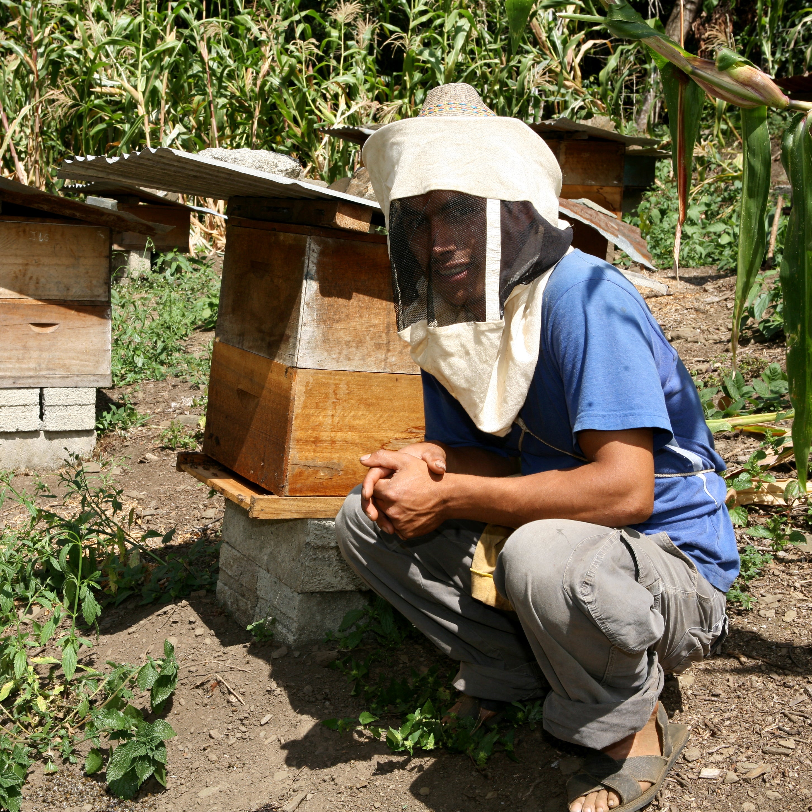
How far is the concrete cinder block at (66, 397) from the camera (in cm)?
480.5
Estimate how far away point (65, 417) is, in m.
4.824
